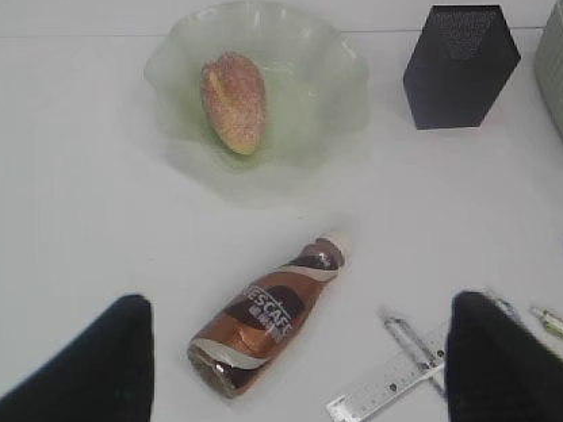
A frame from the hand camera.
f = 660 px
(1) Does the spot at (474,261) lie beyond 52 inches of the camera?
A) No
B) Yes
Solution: A
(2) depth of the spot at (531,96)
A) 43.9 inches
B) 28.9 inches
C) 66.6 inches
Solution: B
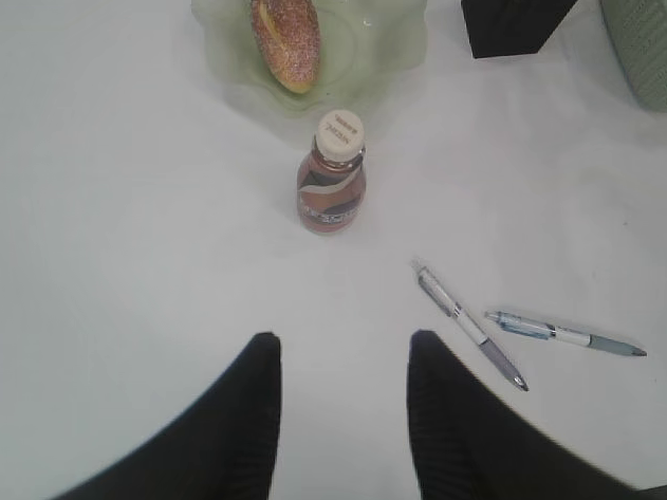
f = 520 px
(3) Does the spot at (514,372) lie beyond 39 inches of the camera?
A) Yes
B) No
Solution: B
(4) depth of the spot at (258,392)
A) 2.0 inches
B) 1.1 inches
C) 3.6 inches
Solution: C
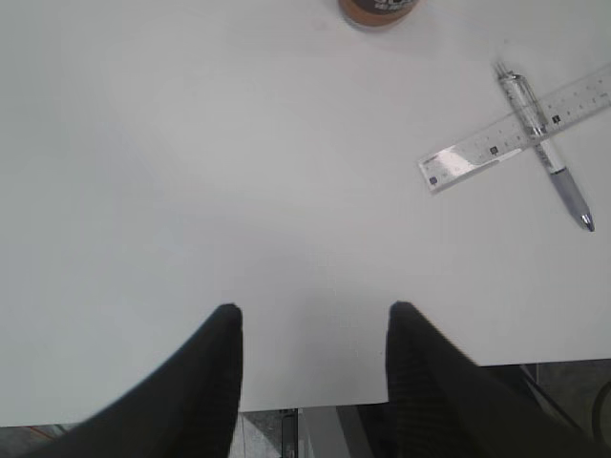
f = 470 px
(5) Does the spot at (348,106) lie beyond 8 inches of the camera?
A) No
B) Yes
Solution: B
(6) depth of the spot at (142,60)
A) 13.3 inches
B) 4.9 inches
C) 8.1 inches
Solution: A
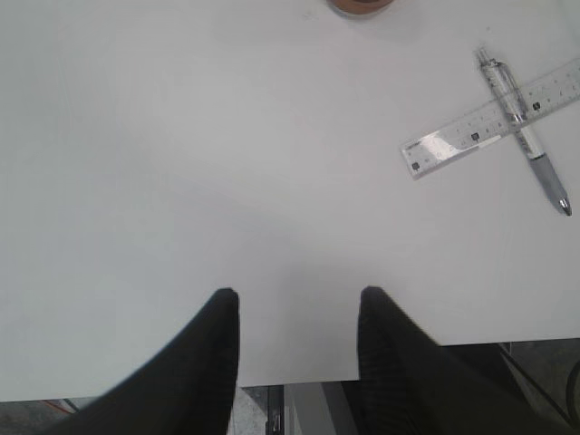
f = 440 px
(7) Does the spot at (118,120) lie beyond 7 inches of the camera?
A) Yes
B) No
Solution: A
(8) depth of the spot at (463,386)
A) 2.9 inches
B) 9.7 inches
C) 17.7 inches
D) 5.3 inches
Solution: A
